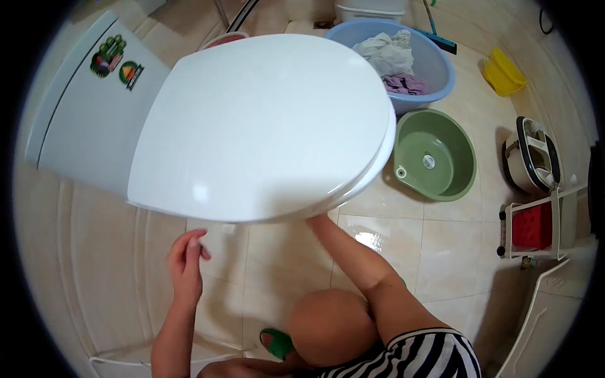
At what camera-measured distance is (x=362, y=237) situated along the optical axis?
594 millimetres

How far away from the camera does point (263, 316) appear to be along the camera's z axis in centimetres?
56.5

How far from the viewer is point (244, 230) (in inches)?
25.14

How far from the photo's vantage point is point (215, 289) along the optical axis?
62.6cm

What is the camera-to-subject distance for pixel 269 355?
49.5cm

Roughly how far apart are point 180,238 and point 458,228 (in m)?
0.78

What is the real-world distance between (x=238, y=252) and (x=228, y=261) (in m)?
0.06

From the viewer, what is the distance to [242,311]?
585 mm

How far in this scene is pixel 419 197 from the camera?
0.59 m

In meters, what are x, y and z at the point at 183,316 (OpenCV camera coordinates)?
(-0.203, 0.205, 0.215)

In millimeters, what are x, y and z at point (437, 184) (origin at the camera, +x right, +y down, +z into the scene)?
(468, -23, 588)

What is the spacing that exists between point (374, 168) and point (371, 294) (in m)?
0.26

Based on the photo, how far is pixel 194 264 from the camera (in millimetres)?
238

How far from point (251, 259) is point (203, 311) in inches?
14.46

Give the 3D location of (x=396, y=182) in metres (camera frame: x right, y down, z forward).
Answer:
(0.299, -0.027, 0.612)

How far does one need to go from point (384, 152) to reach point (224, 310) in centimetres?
76.2

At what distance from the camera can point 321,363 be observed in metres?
0.24

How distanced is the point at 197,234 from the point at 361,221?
1.618 ft
